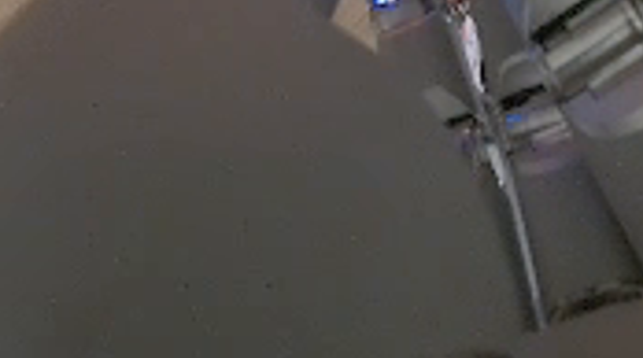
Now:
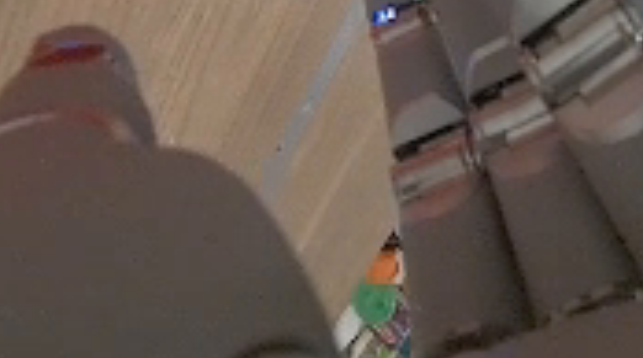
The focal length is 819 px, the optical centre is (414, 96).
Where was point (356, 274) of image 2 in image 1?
hidden
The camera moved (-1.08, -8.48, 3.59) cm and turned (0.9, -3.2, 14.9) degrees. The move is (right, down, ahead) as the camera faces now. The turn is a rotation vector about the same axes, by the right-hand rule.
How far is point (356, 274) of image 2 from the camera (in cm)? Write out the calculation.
Match in image 1: hidden, so can't triangulate
Depth ~ 74.9 cm
